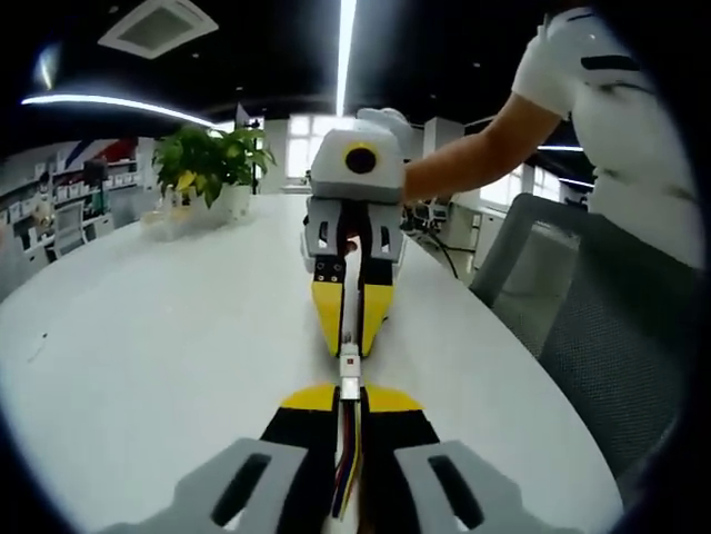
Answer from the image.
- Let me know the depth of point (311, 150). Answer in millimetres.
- 5010 millimetres.
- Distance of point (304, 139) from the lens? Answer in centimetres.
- 490.2 centimetres.
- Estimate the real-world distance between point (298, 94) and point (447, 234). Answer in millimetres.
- 4020 millimetres.
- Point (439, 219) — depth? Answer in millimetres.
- 3513 millimetres.
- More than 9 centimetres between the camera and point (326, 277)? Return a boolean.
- True
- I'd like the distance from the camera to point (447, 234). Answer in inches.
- 139.4 inches.
